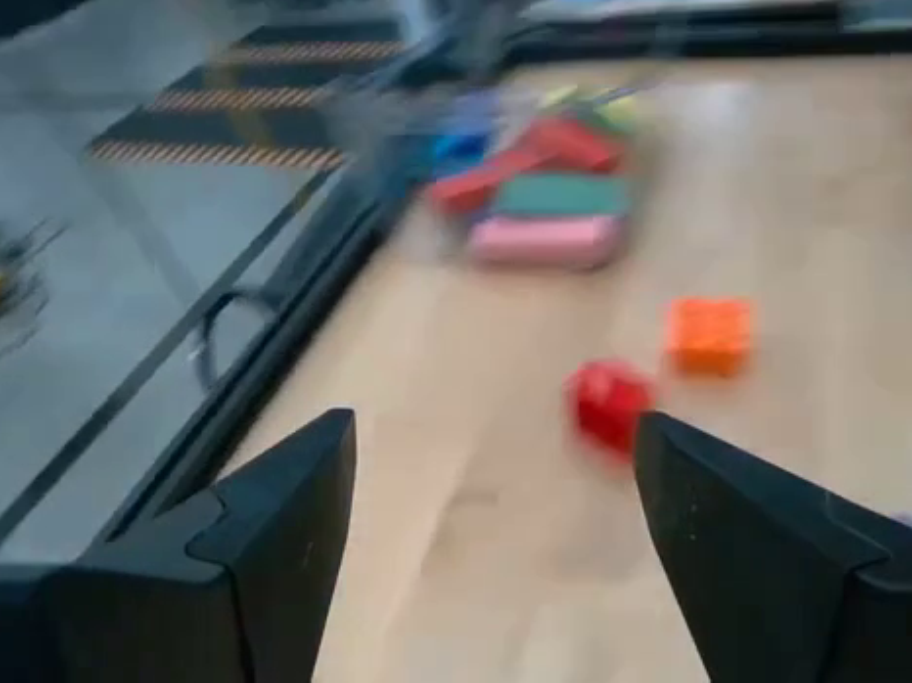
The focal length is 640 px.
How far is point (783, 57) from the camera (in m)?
0.50
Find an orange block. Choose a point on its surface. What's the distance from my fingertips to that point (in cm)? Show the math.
Where the fingertips would meet: at (500, 447), depth ~ 11.0 cm
Orange block: at (707, 321), depth ~ 29.0 cm
Forward = object depth - fingertip depth = 29.0 - 11.0 = 18.0 cm
Right of the fingertips ~ 11.2 cm
Down from the fingertips ~ -2.6 cm
Straight-line distance = sqrt(forward**2 + right**2 + down**2) = sqrt(18.0**2 + 11.2**2 + (-2.6)**2) = 21.4 cm
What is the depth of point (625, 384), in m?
0.26
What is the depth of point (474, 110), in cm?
45.7
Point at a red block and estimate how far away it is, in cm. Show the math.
Pixel: (607, 388)
Edge pixels: (592, 437), (623, 363)
Span in the image = sqrt((623 - 592)**2 + (437 - 363)**2) = 80 px
Actual span ~ 3.4 cm
Distance from the camera = focal length * actual span / span in the image = 640 * 3.4 / 80 = 27.2 cm
